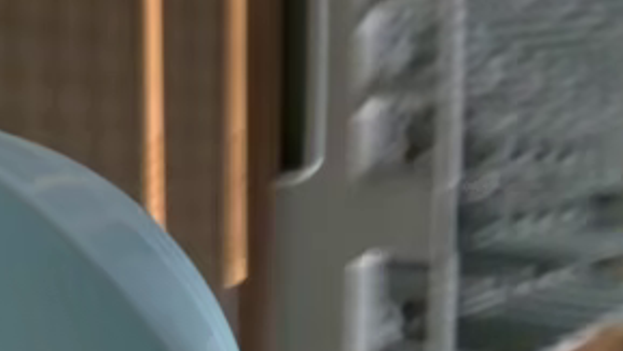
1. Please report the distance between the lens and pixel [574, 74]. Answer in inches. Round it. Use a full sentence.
Along the camera's viewing axis, pixel [574, 74] is 24 inches out.
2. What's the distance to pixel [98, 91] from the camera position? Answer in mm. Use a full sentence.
In camera coordinates, pixel [98, 91] has a depth of 274 millimetres.
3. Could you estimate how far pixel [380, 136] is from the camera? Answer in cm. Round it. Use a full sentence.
Pixel [380, 136] appears at a camera distance of 32 centimetres.
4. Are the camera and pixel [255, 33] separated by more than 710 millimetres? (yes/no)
No
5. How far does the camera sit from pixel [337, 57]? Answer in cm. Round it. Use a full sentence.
From where the picture was taken, pixel [337, 57] is about 33 centimetres away.
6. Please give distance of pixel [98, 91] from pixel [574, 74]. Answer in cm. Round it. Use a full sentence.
The distance from pixel [98, 91] to pixel [574, 74] is 45 centimetres.
